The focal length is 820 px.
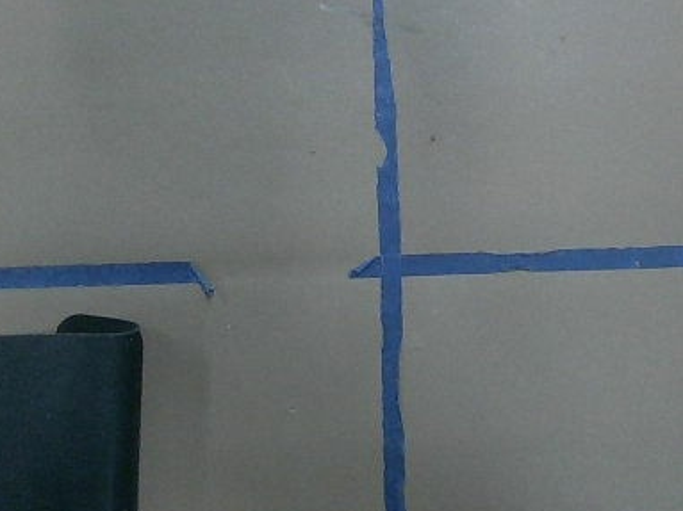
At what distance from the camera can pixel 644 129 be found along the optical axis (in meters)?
0.36

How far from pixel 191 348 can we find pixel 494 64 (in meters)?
0.19

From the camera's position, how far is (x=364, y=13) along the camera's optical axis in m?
0.37

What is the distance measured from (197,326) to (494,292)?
0.444ft

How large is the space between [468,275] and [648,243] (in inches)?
3.28

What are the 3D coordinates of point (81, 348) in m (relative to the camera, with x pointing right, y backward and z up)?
(-0.112, -0.369, -0.040)

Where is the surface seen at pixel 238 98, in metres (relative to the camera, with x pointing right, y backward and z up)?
(-0.046, -0.374, 0.070)

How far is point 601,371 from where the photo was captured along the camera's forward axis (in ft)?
1.21

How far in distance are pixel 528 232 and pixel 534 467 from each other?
10.8 centimetres

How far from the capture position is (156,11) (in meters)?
0.38

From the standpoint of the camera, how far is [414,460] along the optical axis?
14.82 inches

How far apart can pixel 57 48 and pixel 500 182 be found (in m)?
0.21

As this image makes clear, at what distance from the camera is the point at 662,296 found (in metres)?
0.36

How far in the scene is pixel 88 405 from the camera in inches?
14.48

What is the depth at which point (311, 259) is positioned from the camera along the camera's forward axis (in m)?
0.38

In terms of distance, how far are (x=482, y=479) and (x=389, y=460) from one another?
0.04m

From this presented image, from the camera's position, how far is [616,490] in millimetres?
370

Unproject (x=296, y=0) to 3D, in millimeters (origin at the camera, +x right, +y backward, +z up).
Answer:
(-20, -370, 114)
